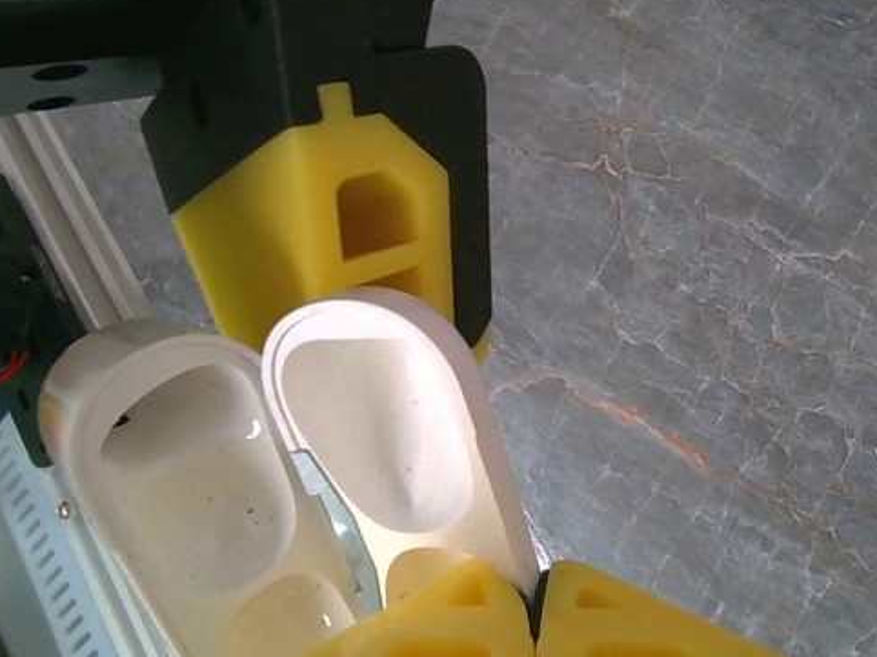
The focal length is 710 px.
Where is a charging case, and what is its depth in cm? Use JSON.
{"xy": [217, 459], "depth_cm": 7.8}
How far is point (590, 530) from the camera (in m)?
0.29
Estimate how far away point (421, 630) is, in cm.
7.1
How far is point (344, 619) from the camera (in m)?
0.09
